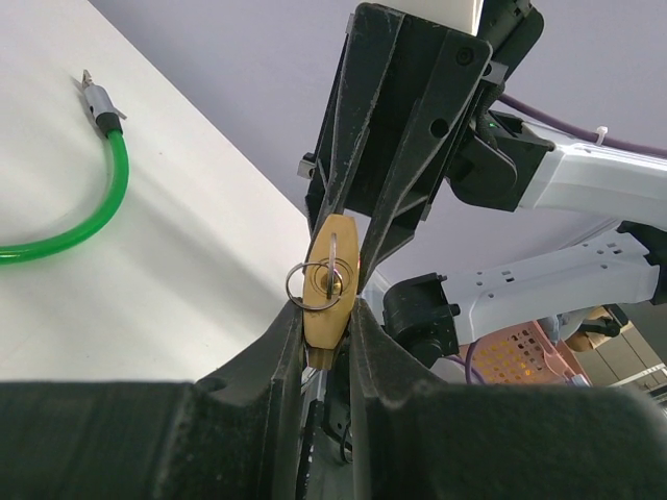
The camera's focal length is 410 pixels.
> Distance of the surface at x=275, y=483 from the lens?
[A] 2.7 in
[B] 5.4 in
A
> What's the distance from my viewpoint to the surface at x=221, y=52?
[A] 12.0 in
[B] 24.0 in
B
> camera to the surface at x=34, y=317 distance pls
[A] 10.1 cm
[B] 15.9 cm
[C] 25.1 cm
C
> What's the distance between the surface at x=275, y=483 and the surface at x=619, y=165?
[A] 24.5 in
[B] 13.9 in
B
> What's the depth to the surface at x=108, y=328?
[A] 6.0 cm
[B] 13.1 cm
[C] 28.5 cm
C
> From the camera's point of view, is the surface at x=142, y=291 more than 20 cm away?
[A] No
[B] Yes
B
